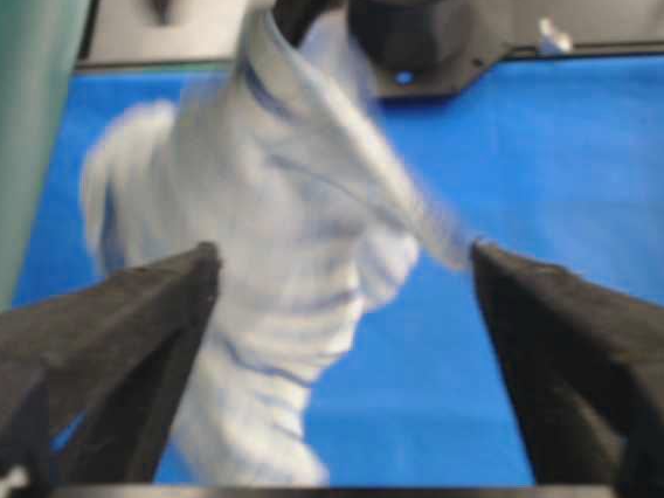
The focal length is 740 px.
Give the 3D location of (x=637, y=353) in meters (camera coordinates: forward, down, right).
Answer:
(0.095, 0.013, 0.039)

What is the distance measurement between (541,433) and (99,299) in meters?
0.077

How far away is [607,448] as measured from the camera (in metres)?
0.124

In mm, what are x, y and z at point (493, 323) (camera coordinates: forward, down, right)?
(150, 15, 33)

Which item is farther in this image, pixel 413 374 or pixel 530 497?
pixel 413 374

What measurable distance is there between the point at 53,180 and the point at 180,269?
57.5 cm

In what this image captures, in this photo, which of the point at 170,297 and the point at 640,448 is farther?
the point at 170,297

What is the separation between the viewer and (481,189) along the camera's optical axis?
24.20 inches

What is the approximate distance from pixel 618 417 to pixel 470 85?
0.610 meters

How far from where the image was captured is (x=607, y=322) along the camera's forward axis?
107mm

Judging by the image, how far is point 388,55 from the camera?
2.150 feet

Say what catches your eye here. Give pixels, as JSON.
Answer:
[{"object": "towel", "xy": [279, 192]}]

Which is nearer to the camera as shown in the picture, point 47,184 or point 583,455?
point 583,455

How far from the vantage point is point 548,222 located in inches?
23.42

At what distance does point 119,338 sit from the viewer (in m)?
0.113

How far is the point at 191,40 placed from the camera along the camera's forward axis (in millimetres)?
772

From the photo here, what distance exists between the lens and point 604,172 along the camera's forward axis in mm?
615

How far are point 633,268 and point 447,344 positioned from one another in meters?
0.155
